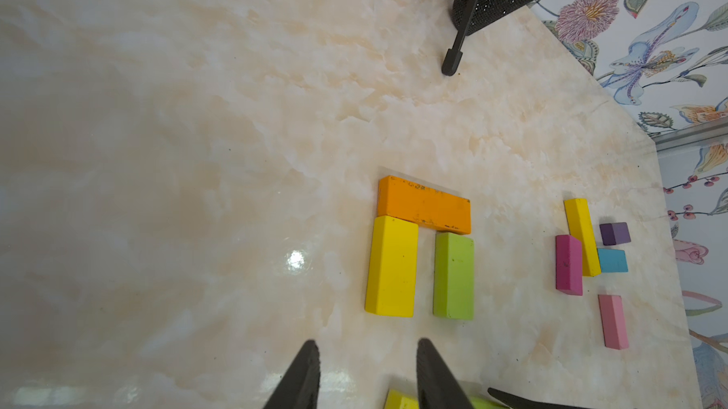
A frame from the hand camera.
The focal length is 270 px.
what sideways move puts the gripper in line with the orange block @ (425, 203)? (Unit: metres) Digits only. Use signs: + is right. 0.042
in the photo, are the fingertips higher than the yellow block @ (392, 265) no
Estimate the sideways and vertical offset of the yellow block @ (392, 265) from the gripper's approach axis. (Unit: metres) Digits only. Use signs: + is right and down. (0.015, 0.028)
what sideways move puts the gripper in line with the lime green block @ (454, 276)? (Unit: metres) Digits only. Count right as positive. 0.064
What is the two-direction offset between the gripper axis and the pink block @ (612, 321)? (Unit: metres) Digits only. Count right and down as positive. (0.305, 0.191)
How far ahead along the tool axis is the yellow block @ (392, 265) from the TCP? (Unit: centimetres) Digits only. 8.1
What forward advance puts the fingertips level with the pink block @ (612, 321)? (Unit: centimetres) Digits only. 17.8
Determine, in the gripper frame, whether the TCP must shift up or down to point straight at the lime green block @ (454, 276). down
